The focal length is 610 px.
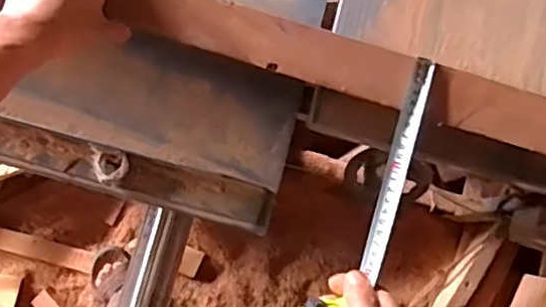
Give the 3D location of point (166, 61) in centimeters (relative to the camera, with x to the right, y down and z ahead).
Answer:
(-11.5, -9.9, 64.1)

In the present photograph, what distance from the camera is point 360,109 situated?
2.050 feet

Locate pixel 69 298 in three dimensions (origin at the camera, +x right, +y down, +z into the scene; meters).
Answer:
(-0.432, 0.305, 1.278)

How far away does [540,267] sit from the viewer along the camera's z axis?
1.30 meters

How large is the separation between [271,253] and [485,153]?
2.346ft

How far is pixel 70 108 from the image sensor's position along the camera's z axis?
2.037 ft

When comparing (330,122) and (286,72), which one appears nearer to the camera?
(286,72)

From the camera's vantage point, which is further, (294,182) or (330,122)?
(294,182)

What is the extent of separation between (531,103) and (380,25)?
7.44 inches

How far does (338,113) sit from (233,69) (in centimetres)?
11.8

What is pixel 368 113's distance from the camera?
62.5 centimetres

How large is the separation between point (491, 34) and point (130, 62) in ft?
1.28

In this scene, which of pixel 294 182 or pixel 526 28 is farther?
pixel 294 182

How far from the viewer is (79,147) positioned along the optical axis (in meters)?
0.61

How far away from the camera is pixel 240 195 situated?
0.62 meters

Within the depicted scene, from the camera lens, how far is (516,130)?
547mm

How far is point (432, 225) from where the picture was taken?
1.30 m

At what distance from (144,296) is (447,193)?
74.8 centimetres

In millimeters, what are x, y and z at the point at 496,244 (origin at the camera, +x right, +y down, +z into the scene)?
(431, 173, 1232)

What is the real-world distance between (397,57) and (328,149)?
2.242 ft

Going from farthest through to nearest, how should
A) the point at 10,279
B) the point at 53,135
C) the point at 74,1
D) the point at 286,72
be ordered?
the point at 10,279 → the point at 53,135 → the point at 286,72 → the point at 74,1

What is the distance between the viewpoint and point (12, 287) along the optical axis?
1228mm

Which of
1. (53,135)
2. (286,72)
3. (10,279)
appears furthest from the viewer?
(10,279)
